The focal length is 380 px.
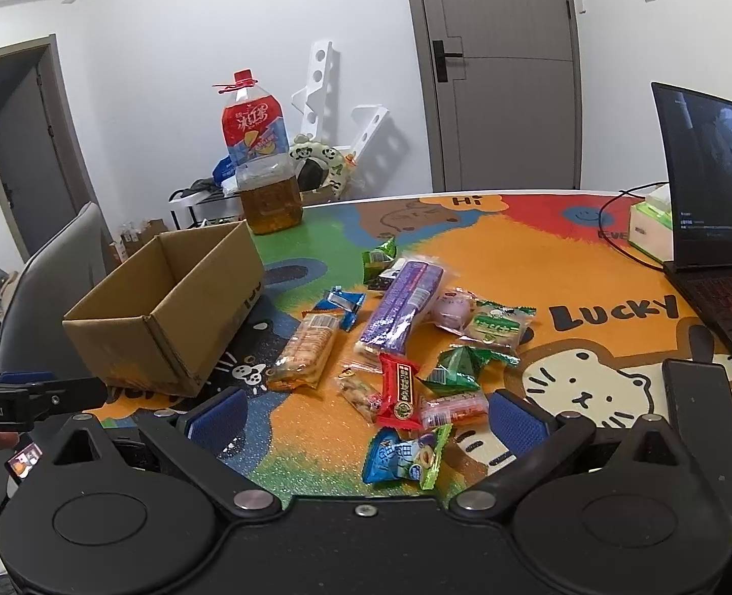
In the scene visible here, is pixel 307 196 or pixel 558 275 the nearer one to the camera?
pixel 558 275

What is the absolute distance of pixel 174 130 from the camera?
6.638ft

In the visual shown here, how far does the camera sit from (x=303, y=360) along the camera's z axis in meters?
0.32

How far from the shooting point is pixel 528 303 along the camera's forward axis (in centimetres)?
38.0

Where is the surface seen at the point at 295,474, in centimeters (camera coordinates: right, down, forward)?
(-5.2, 13.0, 25.4)

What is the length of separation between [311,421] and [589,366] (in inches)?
9.62

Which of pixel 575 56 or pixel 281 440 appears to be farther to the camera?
pixel 575 56

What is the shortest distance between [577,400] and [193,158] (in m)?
2.46

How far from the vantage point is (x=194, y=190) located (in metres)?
2.12

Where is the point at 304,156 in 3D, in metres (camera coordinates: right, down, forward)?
(-0.292, -0.666, 1.693)

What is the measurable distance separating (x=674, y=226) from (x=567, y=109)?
1.75m

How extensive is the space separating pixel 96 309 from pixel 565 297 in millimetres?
526

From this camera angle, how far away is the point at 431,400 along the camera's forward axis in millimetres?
270

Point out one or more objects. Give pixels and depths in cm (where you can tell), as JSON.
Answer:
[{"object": "red bar", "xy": [398, 389], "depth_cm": 27.1}, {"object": "black phone", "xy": [705, 432]}, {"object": "cracker pack", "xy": [307, 349], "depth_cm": 33.5}, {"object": "blue-green pack", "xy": [401, 455], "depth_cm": 23.0}, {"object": "long purple pack", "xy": [404, 306], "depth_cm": 33.4}, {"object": "open laptop", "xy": [710, 194]}]

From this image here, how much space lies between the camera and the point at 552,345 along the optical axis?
321 mm

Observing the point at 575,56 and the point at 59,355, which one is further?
the point at 575,56

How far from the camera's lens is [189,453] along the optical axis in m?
0.07

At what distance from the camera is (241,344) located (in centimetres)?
39.6
